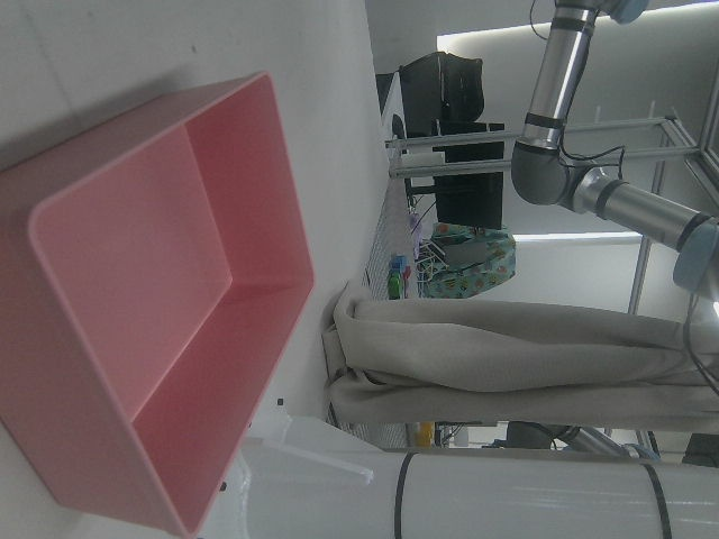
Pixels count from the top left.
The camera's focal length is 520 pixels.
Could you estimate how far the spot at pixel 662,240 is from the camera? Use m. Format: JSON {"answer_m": 1.018}
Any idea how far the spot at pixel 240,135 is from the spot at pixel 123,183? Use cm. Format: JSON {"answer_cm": 13.1}
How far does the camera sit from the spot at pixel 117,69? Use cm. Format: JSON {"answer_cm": 43.0}
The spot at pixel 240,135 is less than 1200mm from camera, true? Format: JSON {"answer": true}
